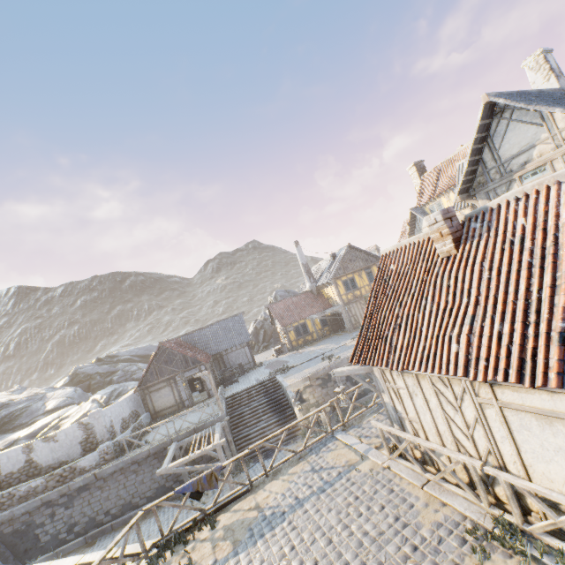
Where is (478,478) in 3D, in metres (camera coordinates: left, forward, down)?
(-4.03, 5.80, 4.01)

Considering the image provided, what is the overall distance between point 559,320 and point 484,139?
32.8 feet

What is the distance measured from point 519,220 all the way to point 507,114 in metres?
7.49

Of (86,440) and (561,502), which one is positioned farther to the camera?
(86,440)

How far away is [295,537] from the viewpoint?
23.1 feet

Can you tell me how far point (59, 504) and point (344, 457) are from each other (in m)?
18.0

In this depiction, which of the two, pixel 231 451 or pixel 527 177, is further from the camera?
pixel 231 451

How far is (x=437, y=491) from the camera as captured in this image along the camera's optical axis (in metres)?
6.75

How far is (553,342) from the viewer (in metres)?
4.48

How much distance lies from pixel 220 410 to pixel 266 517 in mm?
11459

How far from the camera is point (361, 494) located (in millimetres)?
7594

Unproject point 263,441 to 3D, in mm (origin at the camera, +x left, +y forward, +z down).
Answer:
(679, 10109, 5702)

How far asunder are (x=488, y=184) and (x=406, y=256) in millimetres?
6272

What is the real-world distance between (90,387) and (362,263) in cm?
3733

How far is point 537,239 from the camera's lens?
553 centimetres

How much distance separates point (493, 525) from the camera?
18.1ft

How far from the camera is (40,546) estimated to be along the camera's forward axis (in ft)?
51.8

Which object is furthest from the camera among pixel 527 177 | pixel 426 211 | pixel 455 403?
pixel 426 211

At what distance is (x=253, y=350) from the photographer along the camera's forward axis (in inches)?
1594

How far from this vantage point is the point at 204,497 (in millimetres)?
16141

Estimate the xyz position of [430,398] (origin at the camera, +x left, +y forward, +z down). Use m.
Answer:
(-3.50, 6.70, 2.75)

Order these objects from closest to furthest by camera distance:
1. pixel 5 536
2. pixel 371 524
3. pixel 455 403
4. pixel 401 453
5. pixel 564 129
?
pixel 455 403 → pixel 371 524 → pixel 401 453 → pixel 564 129 → pixel 5 536

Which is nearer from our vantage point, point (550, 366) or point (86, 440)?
point (550, 366)
